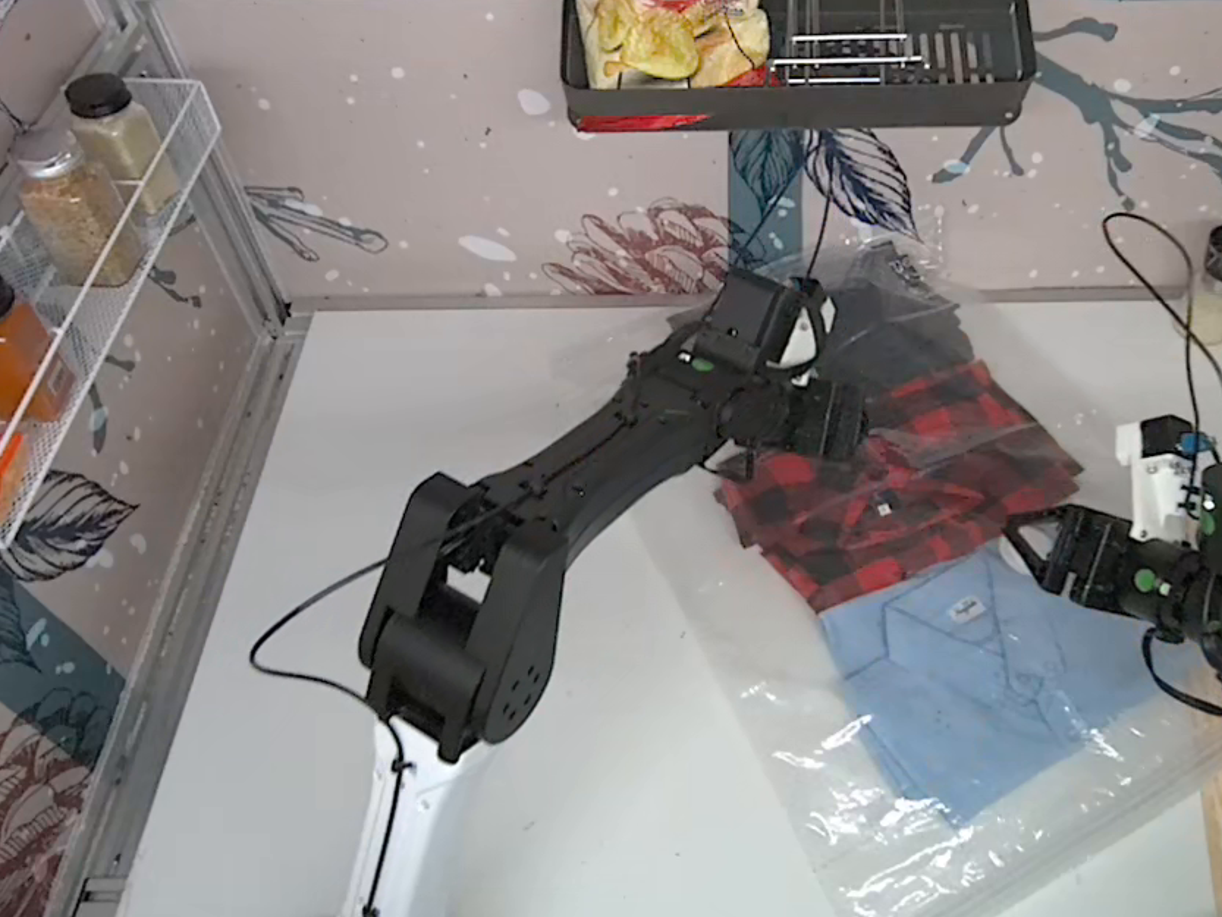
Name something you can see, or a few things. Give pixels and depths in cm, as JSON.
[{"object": "spice jar black lid", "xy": [94, 96], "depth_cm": 81.7}]
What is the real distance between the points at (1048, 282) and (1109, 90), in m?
0.241
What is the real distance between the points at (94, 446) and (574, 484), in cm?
59.7
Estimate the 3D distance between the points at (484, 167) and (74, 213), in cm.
45.9
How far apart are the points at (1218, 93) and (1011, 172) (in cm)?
22.1
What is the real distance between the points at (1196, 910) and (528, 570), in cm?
60.8
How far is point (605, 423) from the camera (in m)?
0.676
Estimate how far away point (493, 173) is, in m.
1.159
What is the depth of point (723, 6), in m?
0.885
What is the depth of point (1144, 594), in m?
0.731
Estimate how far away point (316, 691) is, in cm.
57.6
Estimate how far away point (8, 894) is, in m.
0.830
